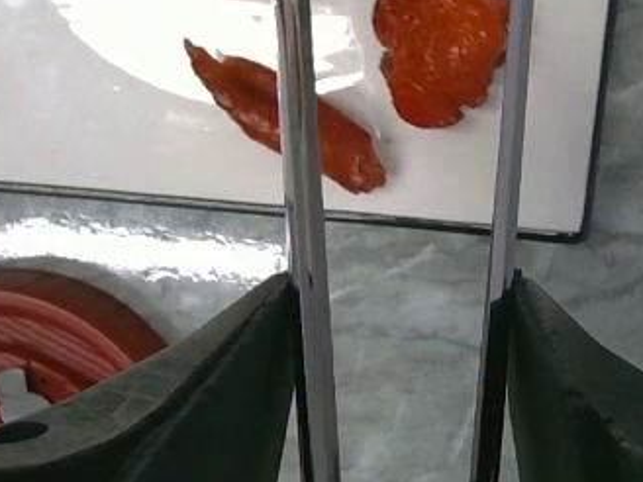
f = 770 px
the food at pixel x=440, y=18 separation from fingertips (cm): 8.2
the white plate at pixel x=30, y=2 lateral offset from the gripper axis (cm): left: 10.9
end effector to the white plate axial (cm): 10.1
